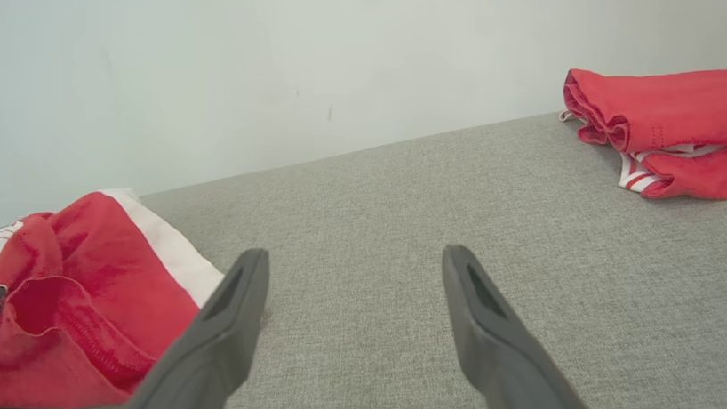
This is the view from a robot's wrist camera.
Is the point at (406, 384) or the point at (148, 318) the nearer one?
[A] the point at (148, 318)
[B] the point at (406, 384)
=> [B]
Kindly provide the distance between the point at (406, 384) and the point at (461, 218).
[A] 3.3 inches
[B] 2.2 inches
[C] 4.8 inches
=> [C]
Which of the point at (315, 378) and the point at (33, 266) is the camera farther from?
[A] the point at (315, 378)
[B] the point at (33, 266)
=> [B]
How long would a straight line from the point at (33, 266) to the point at (315, 378) be?
[A] 3.7 inches
[B] 13.7 inches
[C] 7.1 inches
[D] 1.9 inches
=> [C]
